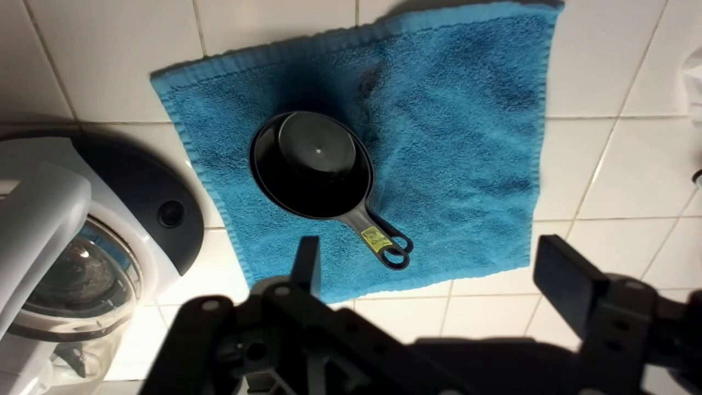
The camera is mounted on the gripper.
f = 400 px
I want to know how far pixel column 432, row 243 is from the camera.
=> Maybe 40 centimeters.
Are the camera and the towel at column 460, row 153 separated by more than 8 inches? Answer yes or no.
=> yes
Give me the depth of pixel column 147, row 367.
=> Close to 52 centimeters.
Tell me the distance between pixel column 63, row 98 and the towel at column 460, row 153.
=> It comes to 32 centimeters.
